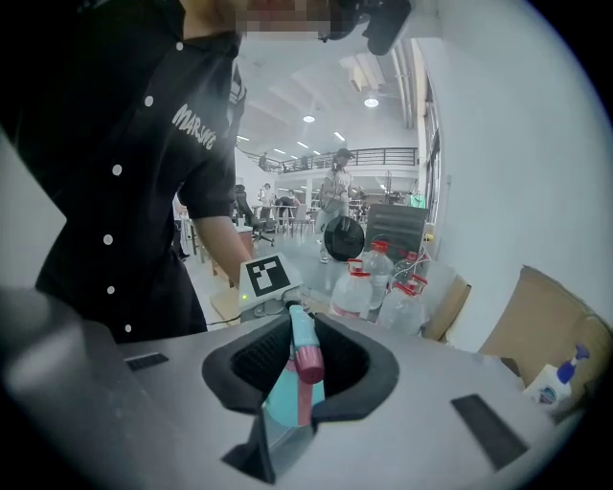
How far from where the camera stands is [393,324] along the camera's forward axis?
2.287 feet

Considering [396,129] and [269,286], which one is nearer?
[269,286]

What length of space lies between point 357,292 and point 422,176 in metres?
4.85

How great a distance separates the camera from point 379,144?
14.473 ft

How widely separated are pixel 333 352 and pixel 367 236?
1336 millimetres

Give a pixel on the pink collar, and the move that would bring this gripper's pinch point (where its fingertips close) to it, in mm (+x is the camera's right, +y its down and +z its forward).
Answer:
(308, 364), offset (10, 21, -35)

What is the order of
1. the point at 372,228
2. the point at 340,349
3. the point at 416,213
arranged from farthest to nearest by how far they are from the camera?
the point at 372,228, the point at 416,213, the point at 340,349

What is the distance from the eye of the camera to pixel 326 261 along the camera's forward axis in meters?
2.21

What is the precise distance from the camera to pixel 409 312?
0.64 metres

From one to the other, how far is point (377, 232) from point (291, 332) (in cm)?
130.7

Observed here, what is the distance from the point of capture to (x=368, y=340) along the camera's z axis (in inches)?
2.45

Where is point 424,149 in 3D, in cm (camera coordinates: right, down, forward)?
(377.3, -282.7, 333.1)

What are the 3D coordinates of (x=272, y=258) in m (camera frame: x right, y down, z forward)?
(-0.051, 0.031, 0.233)

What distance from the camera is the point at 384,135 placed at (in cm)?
423.8

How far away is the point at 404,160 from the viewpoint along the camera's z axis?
13.648 feet

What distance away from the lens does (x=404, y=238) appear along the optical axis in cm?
106.7

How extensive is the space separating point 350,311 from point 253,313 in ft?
2.83

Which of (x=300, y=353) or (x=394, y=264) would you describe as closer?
(x=300, y=353)
